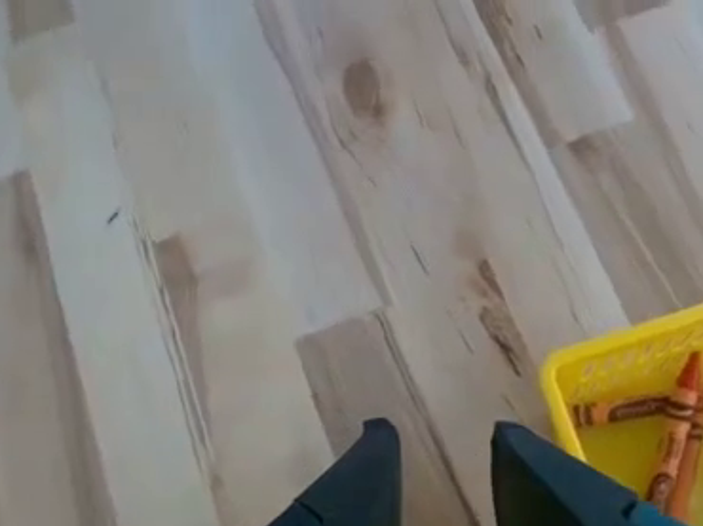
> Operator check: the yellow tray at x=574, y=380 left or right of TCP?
right
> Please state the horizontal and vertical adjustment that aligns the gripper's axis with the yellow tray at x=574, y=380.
Right 1.9 in and down 1.1 in.
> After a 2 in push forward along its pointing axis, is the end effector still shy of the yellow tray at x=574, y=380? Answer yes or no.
Yes.
